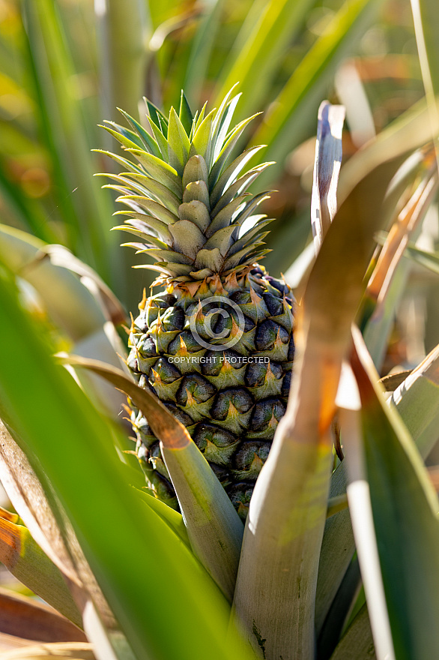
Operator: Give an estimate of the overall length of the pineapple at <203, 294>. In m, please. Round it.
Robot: 0.28 metres
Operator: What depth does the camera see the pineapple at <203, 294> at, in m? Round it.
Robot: 0.38 metres
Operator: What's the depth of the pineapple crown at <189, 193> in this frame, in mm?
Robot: 371 millimetres
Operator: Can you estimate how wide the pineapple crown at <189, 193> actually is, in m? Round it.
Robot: 0.13 metres
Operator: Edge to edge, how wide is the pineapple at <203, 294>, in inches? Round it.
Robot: 4 inches
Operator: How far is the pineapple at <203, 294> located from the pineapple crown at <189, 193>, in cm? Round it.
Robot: 7 centimetres
